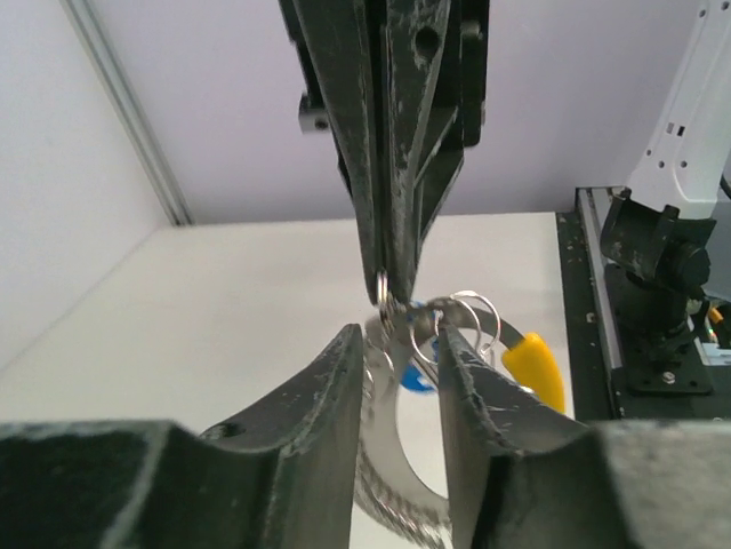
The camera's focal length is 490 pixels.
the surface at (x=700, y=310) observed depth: 45 centimetres
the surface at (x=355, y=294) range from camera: 65 centimetres
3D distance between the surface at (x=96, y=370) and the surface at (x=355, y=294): 34 centimetres
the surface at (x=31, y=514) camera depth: 3 centimetres
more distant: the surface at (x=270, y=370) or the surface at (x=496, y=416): the surface at (x=270, y=370)
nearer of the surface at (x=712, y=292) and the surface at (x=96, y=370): the surface at (x=712, y=292)
